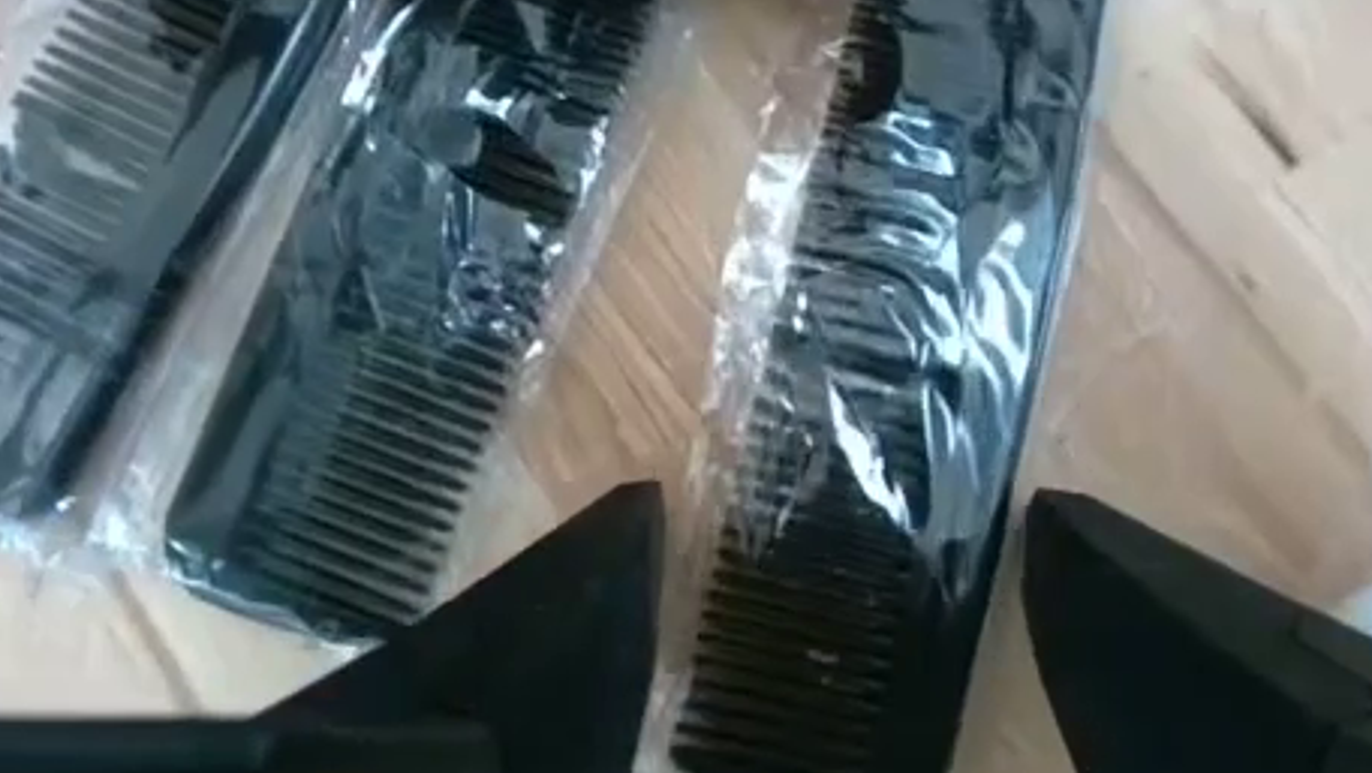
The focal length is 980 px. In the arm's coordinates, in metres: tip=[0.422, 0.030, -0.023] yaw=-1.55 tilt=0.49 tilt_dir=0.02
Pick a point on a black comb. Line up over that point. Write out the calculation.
Black comb: at (846, 594)
Going straight down, the gripper lands at: (846, 518)
Gap right in the image ≈ -0.001 m
Gap up in the image ≈ -0.007 m
Image right, in the arm's axes = (cos(yaw), sin(yaw)) = (cos(-1.55), sin(-1.55)) = (0.021, -1.000)
Image up, in the arm's axes = (-sin(yaw), cos(yaw)) = (1.000, 0.021)
Move = gap right × image right + gap up × image up = -0.001 × (0.021, -1.000) + (-0.007) × (1.000, 0.021) = (-0.007, 0.001) m
Target = tip + move = (0.422, 0.030) + (-0.007, 0.001) = (0.415, 0.031) m
Length of the move = √((-0.007)² + 0.001²) = 0.007 m
Lined up before the move (within 0.02 m)? 0.007 < 0.02, so yes
